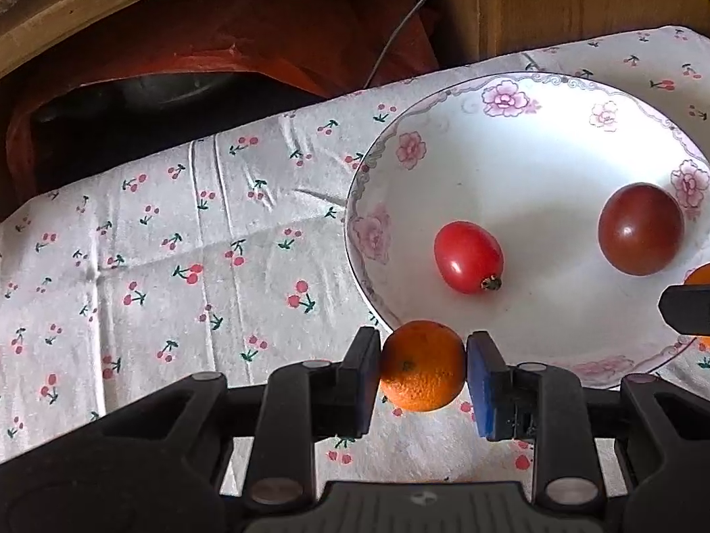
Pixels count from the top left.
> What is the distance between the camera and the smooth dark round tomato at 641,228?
About 20.3 centimeters
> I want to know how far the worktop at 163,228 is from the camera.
About 27.0 centimeters
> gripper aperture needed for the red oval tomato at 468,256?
About 3.1 centimeters
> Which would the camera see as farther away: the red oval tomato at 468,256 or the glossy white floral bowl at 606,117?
The glossy white floral bowl
